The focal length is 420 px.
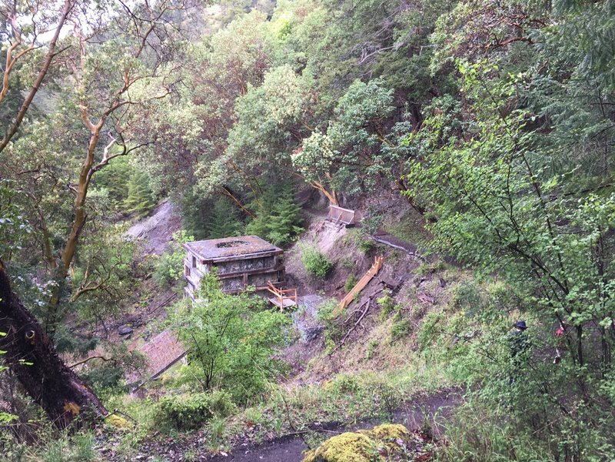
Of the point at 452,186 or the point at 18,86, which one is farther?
the point at 18,86

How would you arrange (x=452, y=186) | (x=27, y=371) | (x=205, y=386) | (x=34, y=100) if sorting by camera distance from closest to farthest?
(x=452, y=186) < (x=27, y=371) < (x=205, y=386) < (x=34, y=100)

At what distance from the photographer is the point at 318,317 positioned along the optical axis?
48.6 feet

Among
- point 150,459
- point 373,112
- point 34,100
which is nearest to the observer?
point 150,459

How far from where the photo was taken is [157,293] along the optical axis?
27.2 meters

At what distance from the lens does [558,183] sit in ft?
13.2

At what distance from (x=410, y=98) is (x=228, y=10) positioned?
4059 centimetres

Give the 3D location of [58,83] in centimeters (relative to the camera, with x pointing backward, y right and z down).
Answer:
(-1100, -657, -389)

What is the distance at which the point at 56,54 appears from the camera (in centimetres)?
801

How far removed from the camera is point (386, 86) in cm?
1555

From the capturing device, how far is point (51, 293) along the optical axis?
7.84 metres

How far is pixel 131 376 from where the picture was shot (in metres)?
17.2

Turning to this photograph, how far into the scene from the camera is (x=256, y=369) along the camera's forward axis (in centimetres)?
834

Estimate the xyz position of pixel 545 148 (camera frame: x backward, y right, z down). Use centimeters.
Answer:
(-737, 421, -145)

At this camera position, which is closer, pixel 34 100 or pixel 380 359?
pixel 380 359

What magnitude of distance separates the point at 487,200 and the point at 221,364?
6262mm

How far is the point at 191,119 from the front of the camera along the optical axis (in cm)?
2378

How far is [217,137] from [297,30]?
8927mm

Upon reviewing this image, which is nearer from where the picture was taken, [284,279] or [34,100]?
[284,279]

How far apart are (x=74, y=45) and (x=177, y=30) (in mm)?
2321

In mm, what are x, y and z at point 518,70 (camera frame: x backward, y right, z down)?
(-9406, 4766, -3620)

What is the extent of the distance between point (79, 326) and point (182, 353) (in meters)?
6.41

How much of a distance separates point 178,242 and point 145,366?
44.6 feet
